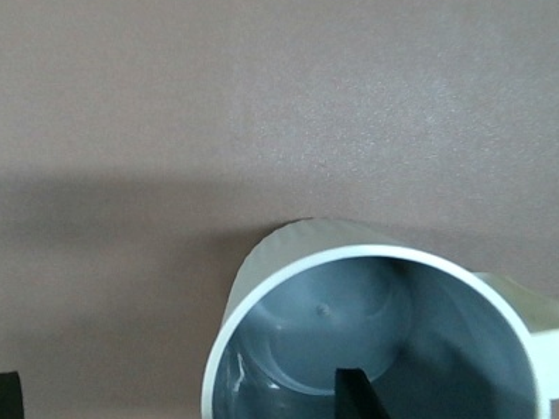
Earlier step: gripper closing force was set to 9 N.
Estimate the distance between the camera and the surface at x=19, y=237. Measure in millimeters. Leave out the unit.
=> 221
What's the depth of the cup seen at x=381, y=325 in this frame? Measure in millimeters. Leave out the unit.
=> 226
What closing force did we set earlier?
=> The closing force was set to 9 N.
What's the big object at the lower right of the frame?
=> It's a cup with a pale outside and a blue-grey inside.
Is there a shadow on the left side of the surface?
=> Yes, there is.
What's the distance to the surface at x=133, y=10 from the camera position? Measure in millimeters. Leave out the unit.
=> 215
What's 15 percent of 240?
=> 15 percent of 240 is 36.
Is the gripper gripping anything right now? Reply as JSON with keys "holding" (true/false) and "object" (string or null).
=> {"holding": false, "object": null}
